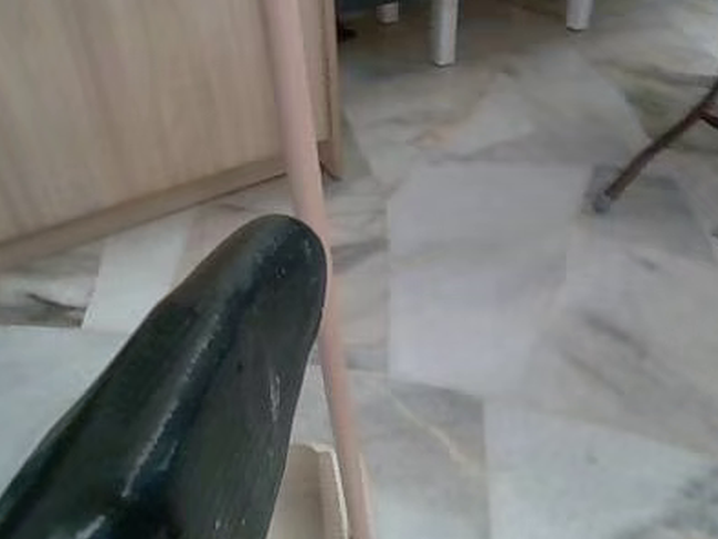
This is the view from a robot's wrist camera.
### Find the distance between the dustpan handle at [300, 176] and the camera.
38.5 cm

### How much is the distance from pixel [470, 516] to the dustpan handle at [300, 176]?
57.3 cm

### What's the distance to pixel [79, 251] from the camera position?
116.8 cm

